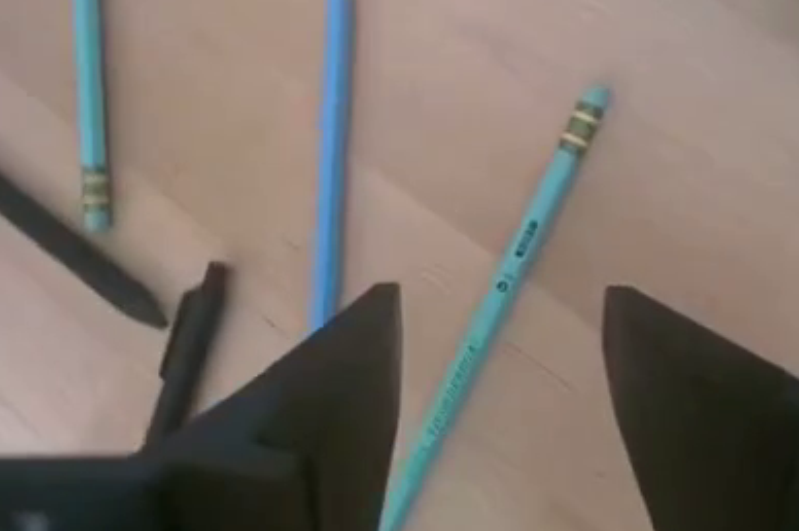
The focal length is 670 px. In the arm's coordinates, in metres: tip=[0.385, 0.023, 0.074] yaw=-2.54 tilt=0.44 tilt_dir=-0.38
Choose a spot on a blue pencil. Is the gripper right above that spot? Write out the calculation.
Blue pencil: pixel (330, 143)
Going straight down, the gripper lands at: (566, 267)
Gap right in the picture ~ -0.070 m
Gap up in the picture ~ 0.036 m
Picture right, in the arm's axes = (cos(yaw), sin(yaw)) = (cos(-2.54), sin(-2.54)) = (-0.824, -0.566)
Picture up, in the arm's axes = (-sin(yaw), cos(yaw)) = (0.566, -0.824)
Move = gap right * picture right + gap up * picture up = -0.070 * (-0.824, -0.566) + 0.036 * (0.566, -0.824) = (0.078, 0.010) m
Goal = tip + move = (0.385, 0.023) + (0.078, 0.010) = (0.463, 0.033) m
Length of the move = sqrt(0.078**2 + 0.010**2) = 0.079 m
Lined up (within 0.02 m)? 0.079 >= 0.02, so no
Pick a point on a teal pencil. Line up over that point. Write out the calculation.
Teal pencil: pixel (522, 254)
Going straight down, the gripper lands at: (566, 267)
Gap right in the picture ~ -0.013 m
Gap up in the picture ~ 0.004 m
Picture right, in the arm's axes = (cos(yaw), sin(yaw)) = (cos(-2.54), sin(-2.54)) = (-0.824, -0.566)
Picture up, in the arm's axes = (-sin(yaw), cos(yaw)) = (0.566, -0.824)
Move = gap right * picture right + gap up * picture up = -0.013 * (-0.824, -0.566) + 0.004 * (0.566, -0.824) = (0.013, 0.004) m
Goal = tip + move = (0.385, 0.023) + (0.013, 0.004) = (0.398, 0.027) m
Length of the move = sqrt(0.013**2 + 0.004**2) = 0.014 m
Lined up before the move (within 0.02 m)? 0.014 < 0.02, so yes
